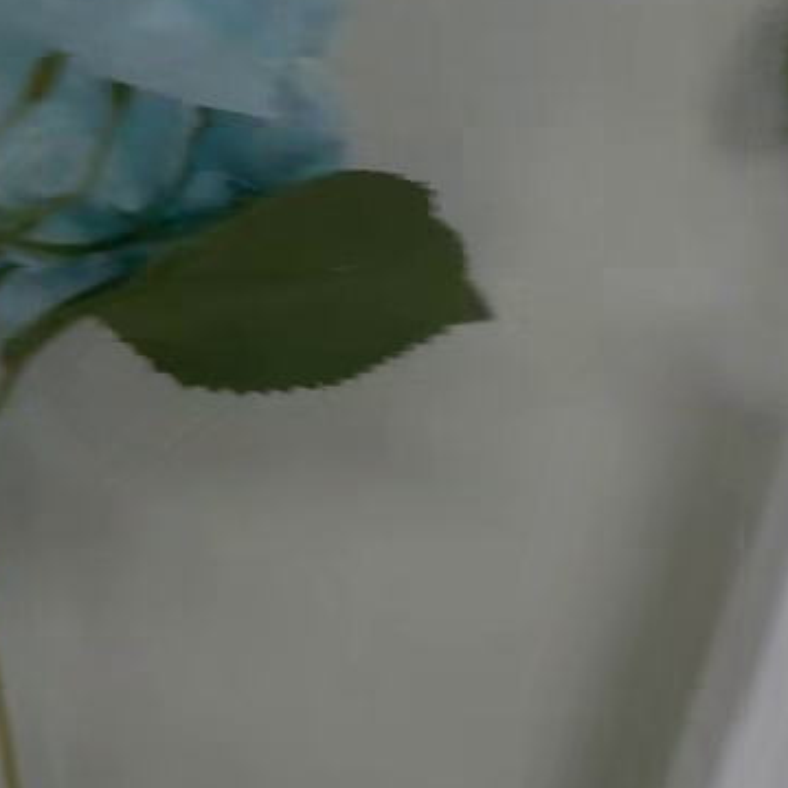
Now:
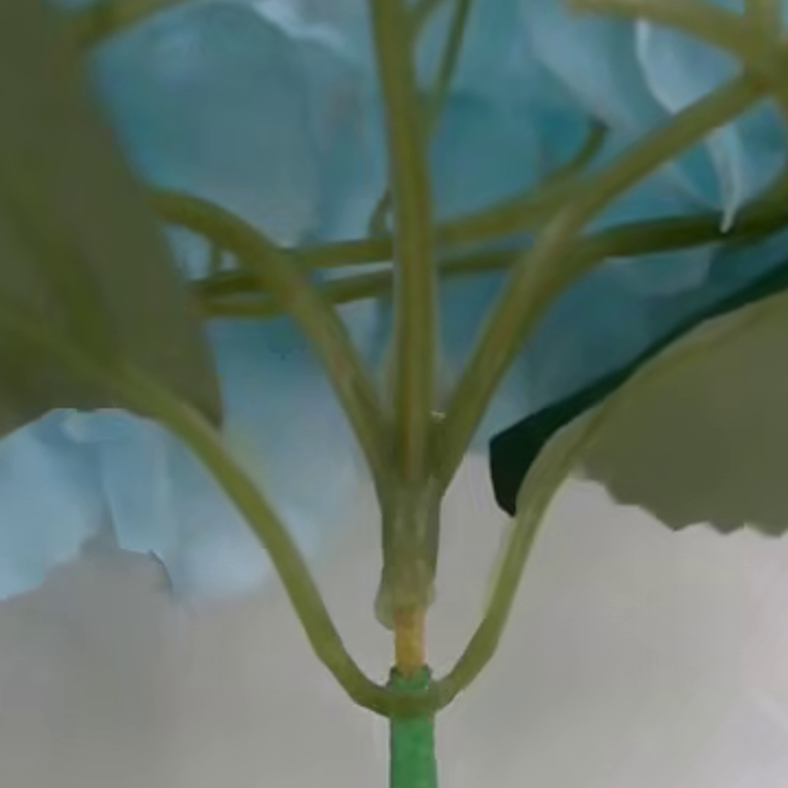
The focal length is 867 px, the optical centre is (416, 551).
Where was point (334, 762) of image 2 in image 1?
[162, 507]
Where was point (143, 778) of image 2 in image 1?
[62, 529]
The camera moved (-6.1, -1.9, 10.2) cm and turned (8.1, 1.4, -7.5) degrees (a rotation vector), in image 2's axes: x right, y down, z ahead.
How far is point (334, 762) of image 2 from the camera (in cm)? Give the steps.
In image 1: (162, 507)
Lens distortion: small
Corrected for the turn = (162, 507) rotated by (-8.1, -1.4, 7.5) degrees = (139, 595)
Disparity in x = 139 - 334 = -195 px
Pixels from centre = 139 - 416 = -277 px
Depth = (focal length × move right - pixels from centre × move ahead) / disparity = (867 × (-6.1) - (-277) × 10.2) / (-195) = (-5288.7 - (-2825.4)) / (-195) = -2463.3 / (-195) = 12.6 cm
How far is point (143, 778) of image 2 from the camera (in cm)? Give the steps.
In image 1: (62, 529)
Lens distortion: small
Corrected for the turn = (62, 529) rotated by (-8.1, -1.4, 7.5) degrees = (34, 604)
Disparity in y = 604 - 778 = -174 px
Pixels from centre = 604 - 551 = 53 px
Depth = (focal length × move down - pixels from centre × move ahead) / disparity = (867 × (-1.9) - 53 × 10.2) / (-174) = (-1647.3 - 540.6) / (-174) = -2187.9 / (-174) = 12.6 cm
